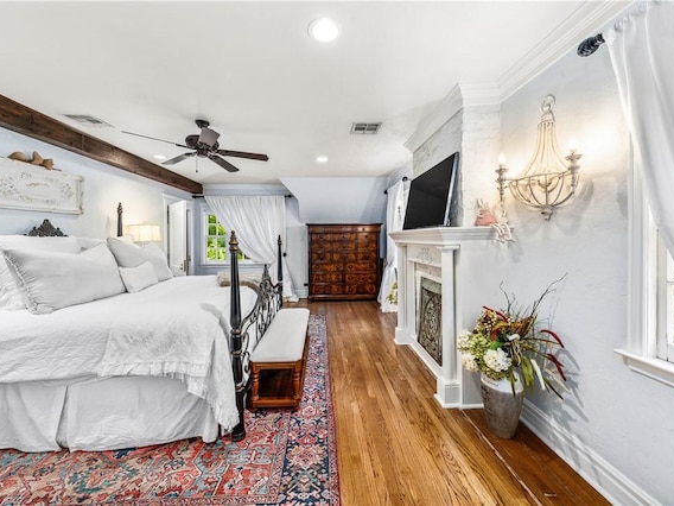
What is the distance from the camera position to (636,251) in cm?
128

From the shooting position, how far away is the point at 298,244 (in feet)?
20.0

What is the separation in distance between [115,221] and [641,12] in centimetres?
475

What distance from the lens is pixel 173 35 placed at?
5.11 feet

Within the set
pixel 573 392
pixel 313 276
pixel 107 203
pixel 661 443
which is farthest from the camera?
pixel 313 276

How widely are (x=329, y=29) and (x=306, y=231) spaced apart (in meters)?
4.60

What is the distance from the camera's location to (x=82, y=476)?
1503mm

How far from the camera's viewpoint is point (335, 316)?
4.58 m

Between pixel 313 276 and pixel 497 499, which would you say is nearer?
pixel 497 499

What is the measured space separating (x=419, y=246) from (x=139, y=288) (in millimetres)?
2671

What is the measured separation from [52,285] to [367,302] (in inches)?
178

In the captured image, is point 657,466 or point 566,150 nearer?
point 657,466

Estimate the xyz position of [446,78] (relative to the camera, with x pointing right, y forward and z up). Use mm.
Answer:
(779, 2066, 1239)

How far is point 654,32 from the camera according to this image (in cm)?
110

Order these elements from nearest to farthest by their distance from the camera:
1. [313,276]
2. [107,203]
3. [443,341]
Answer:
[443,341]
[107,203]
[313,276]

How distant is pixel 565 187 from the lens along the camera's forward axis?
5.36ft

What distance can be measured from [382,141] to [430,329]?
84.8 inches

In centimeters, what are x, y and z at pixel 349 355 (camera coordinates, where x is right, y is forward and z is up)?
(13, 307, -110)

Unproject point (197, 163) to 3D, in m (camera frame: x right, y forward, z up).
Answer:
(-2.11, 4.25, 1.35)

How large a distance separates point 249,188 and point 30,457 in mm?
4871

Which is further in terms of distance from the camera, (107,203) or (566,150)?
(107,203)

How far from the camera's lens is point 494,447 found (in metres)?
1.77

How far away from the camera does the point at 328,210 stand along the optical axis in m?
5.57
